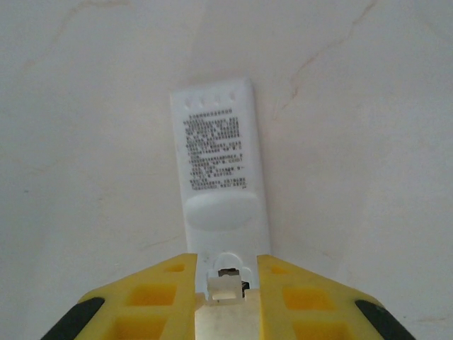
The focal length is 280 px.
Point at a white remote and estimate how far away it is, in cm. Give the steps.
Pixel: (214, 120)
Edge pixels: (180, 191), (263, 181)
Apparent span = √((263 − 180)² + (191 − 181)²) = 84 px
Physical span ≈ 4.7 cm
Distance = focal length × physical span ÷ apparent span = 280 × 4.7 ÷ 84 = 15.7 cm
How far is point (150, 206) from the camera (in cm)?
18.0
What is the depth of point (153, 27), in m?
0.177
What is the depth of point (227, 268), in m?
0.154
